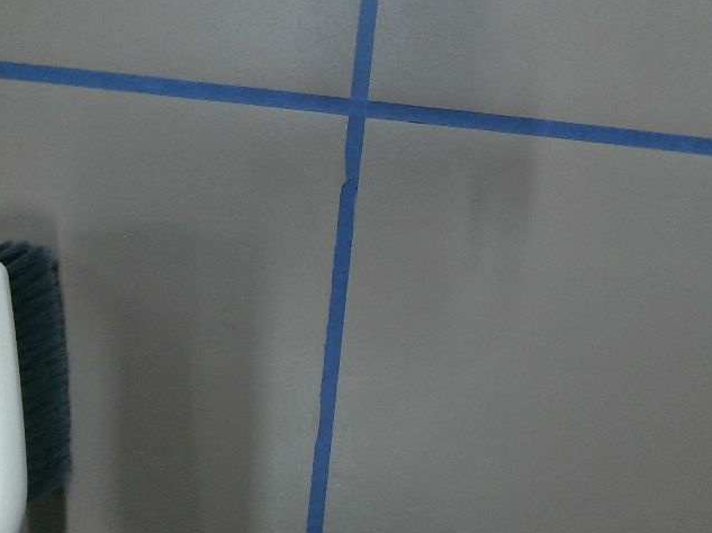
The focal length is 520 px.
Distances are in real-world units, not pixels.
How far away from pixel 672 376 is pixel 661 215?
0.332ft

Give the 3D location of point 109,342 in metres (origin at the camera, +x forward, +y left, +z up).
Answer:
(0.316, 0.149, -0.046)

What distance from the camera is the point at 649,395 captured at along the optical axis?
0.326m

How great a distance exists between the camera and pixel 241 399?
320 mm

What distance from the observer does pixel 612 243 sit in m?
0.317

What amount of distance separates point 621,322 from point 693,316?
4.6cm

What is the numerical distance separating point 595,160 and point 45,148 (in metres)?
0.327

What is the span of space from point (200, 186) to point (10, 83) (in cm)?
12.4

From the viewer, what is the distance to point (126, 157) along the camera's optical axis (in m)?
0.307

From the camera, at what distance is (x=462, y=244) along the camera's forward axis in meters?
0.316

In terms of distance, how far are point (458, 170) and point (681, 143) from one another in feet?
0.449

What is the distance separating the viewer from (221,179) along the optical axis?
30.9cm

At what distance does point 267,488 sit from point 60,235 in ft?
0.651

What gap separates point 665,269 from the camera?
32.0cm

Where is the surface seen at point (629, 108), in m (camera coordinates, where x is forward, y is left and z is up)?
(0.311, -0.164, 0.095)

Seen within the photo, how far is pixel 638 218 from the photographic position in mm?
317

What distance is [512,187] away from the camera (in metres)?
0.313

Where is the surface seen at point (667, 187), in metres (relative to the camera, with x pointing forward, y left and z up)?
(0.316, -0.190, 0.048)
